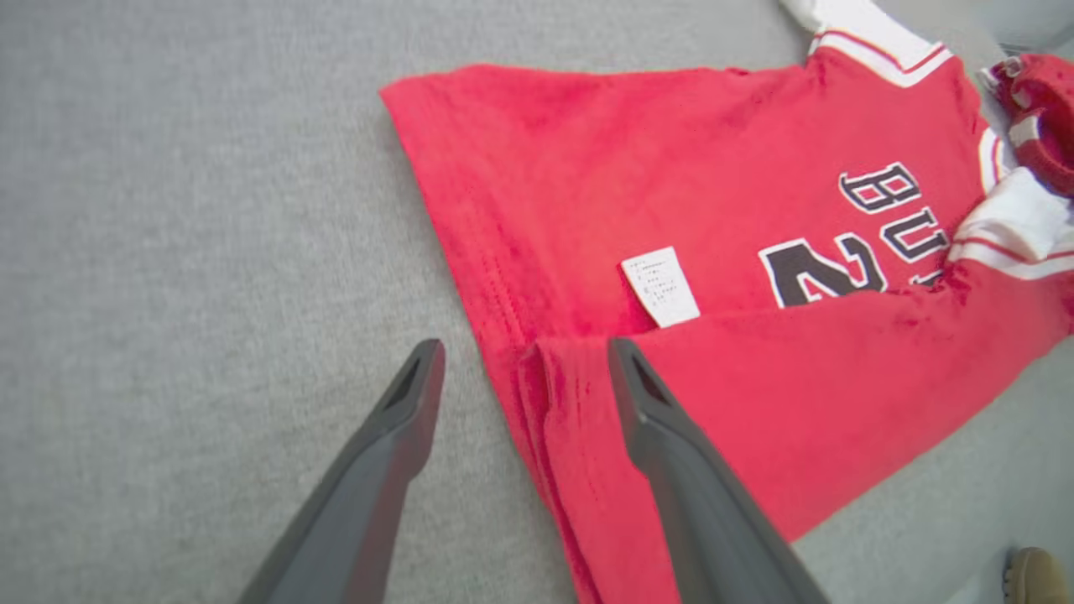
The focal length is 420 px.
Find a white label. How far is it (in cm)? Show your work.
Location: (654, 271)
Edge pixels: (646, 254), (675, 324)
Apparent span = √((675 − 646)² + (324 − 254)²) = 76 px
True span ≈ 3.0 cm
Distance = focal length × true span / apparent span = 420 × 3.0 / 76 = 16.6 cm
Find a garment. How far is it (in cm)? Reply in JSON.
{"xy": [807, 173], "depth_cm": 21.3}
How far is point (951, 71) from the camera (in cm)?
28.5
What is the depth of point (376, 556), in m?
0.064
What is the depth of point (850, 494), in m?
0.167
